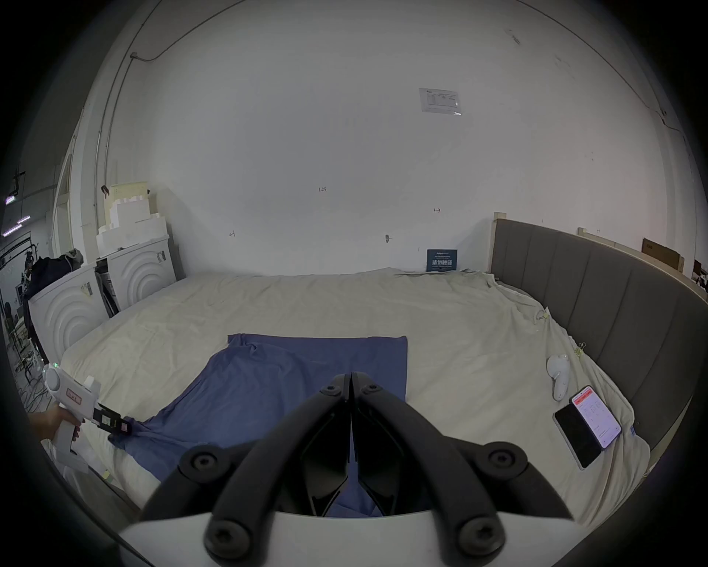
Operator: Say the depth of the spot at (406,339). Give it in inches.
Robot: 21.0 in
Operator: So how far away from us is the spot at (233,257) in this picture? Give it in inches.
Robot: 49.6 in
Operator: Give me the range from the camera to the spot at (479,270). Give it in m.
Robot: 1.094 m
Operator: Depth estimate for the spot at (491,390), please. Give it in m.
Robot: 0.336 m
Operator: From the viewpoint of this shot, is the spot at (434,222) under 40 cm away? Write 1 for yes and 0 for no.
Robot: 0
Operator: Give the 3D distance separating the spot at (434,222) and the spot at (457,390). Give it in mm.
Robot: 908 mm
